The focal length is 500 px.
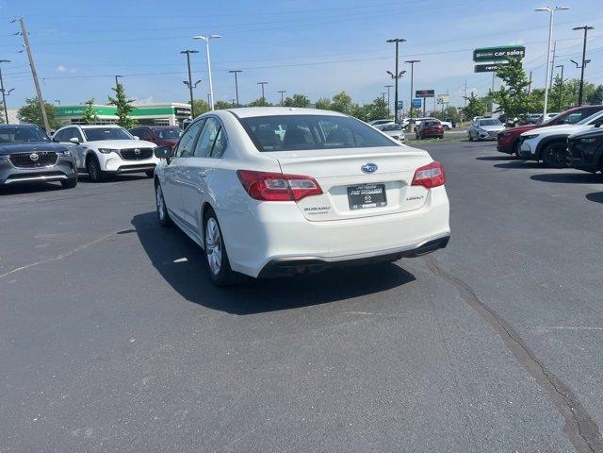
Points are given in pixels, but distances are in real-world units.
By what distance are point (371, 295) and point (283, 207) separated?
48.6 inches

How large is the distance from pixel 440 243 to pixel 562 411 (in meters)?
1.95

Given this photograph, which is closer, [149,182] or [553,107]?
[149,182]

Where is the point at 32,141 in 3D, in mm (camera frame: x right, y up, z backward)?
(-6986, 2215, -12984)

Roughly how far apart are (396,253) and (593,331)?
4.98ft

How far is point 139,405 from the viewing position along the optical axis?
287 centimetres

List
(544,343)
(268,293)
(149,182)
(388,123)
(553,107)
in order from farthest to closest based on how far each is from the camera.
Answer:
(553,107)
(388,123)
(149,182)
(268,293)
(544,343)

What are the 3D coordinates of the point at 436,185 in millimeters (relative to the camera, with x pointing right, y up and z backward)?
(1188, 360, -4395)

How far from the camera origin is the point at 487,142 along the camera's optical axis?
30.3 m

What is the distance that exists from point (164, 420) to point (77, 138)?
14300 millimetres

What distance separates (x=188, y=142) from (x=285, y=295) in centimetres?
248

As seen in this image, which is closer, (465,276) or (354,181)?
(354,181)

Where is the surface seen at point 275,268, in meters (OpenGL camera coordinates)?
(-0.20, -0.32, -3.85)

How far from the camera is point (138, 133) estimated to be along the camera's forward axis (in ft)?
63.4

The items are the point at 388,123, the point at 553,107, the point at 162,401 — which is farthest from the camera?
the point at 553,107

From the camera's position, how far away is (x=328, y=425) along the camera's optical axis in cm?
263

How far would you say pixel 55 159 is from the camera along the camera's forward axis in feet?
40.7

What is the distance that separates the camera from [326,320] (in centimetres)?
392

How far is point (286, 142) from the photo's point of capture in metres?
4.46

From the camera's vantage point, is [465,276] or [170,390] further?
[465,276]

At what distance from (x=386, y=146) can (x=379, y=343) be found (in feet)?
6.12

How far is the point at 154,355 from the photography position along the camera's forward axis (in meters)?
3.46

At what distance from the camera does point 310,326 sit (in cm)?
383
